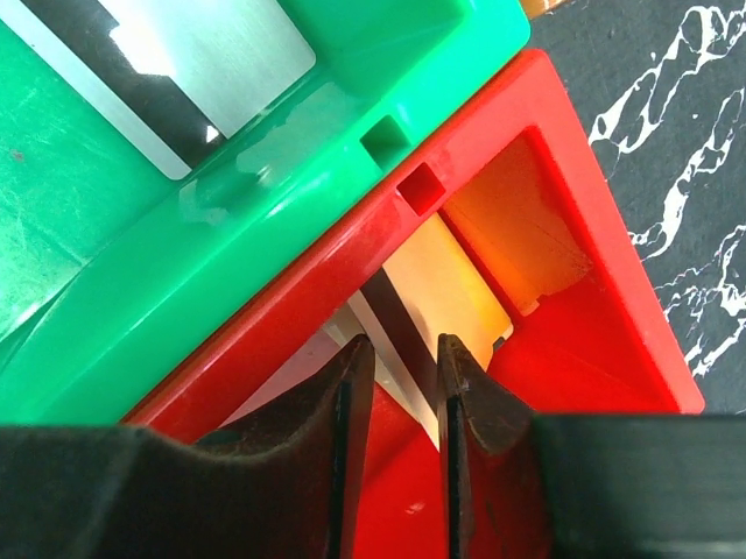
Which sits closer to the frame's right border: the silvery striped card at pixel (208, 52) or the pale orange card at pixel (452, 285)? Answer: The pale orange card
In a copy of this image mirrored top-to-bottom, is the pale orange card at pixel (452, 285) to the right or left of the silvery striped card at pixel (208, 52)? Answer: Right
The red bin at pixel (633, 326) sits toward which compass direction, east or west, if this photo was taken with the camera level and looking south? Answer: West
